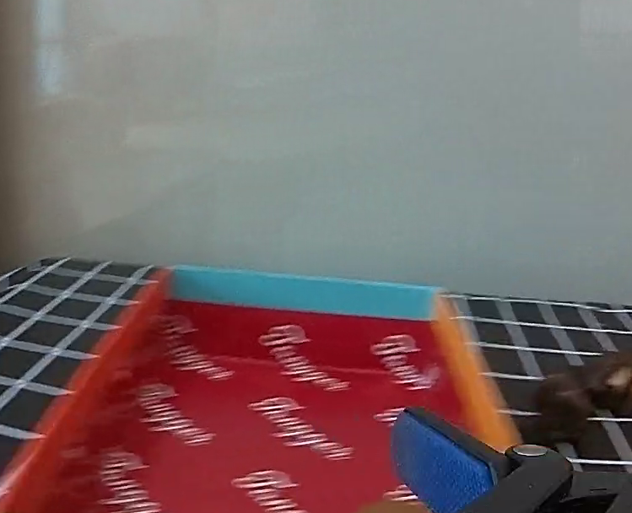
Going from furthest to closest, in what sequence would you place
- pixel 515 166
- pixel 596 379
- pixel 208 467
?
pixel 515 166, pixel 596 379, pixel 208 467

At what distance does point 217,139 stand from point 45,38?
196mm

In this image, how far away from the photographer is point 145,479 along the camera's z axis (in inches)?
10.35

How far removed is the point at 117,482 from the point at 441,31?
445 mm

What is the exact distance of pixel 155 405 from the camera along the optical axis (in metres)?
0.324

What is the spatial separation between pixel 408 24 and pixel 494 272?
235 mm

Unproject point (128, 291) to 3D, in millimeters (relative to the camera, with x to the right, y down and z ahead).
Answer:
(-147, 28, 483)

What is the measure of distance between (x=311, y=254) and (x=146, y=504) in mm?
358

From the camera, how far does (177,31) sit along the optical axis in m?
0.535

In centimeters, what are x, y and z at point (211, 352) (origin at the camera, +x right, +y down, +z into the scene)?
(-6.4, 5.9, 38.4)

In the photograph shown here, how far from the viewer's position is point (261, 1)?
1.722 feet

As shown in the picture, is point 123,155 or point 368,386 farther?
point 123,155

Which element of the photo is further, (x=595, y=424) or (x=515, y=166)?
(x=515, y=166)

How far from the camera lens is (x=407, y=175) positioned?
1.830 ft

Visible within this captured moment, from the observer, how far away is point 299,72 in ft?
1.773

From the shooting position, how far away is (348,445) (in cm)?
30.8

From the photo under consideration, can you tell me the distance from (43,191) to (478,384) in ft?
1.565

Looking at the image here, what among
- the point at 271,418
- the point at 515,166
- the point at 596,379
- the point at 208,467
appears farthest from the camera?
the point at 515,166

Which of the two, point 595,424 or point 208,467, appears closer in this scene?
point 208,467

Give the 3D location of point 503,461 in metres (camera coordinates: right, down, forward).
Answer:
(0.034, 0.035, 0.103)

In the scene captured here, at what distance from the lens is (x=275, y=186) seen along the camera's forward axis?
1.860 feet

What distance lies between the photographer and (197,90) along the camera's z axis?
1.799 ft

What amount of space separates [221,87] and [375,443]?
35.7 centimetres
